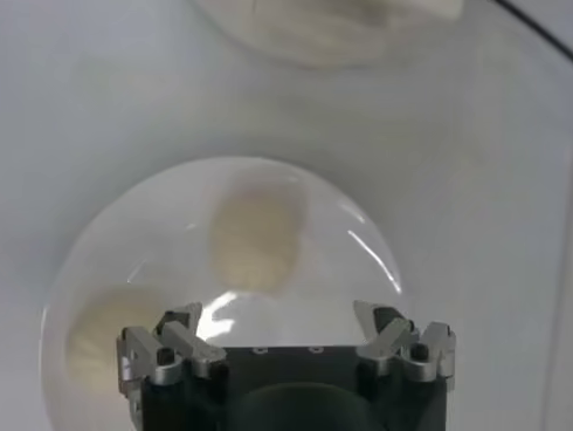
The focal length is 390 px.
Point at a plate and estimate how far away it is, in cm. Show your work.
Position in the image: (340, 269)
Endpoints: (46, 333), (369, 219)
Span in pixels = √((369 − 46)² + (333 − 219)²) = 343 px
Physical span ≈ 27.8 cm
Distance = focal length × physical span ÷ span in pixels = 390 × 27.8 ÷ 343 = 31.6 cm
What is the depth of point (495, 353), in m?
0.38
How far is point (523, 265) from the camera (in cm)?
39.0
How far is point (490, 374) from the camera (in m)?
0.38
